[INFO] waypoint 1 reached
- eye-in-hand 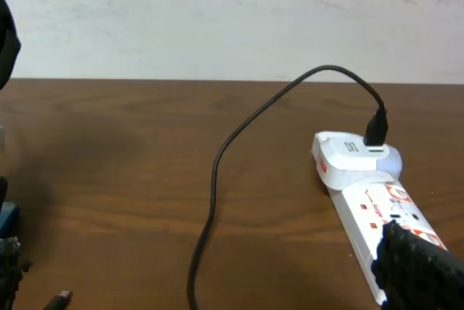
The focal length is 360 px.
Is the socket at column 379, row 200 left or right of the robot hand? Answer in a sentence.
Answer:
In this image, the socket at column 379, row 200 sits on the gripper's right.
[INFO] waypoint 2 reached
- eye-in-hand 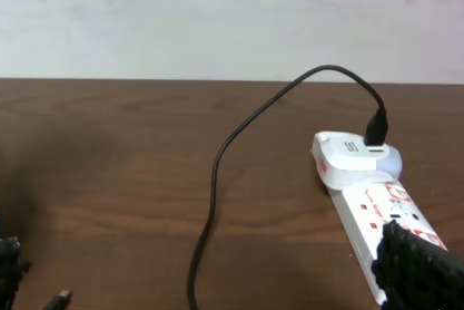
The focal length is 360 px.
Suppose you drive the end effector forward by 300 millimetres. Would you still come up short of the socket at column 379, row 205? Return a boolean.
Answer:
false
